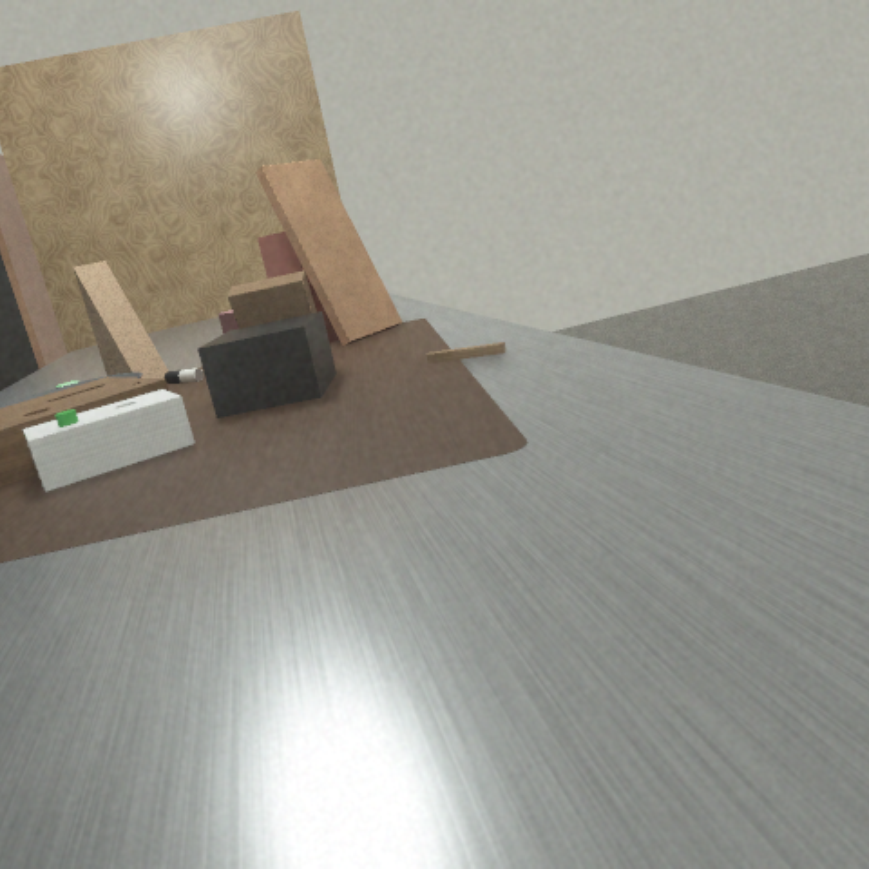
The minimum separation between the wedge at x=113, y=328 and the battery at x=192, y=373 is 42 mm.
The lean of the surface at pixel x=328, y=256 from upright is 20°.
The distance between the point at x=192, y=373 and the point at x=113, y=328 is 147 mm.
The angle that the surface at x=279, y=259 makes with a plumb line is 0°.
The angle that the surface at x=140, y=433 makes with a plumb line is 0°.
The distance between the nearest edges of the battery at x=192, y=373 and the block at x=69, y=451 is 247 mm.
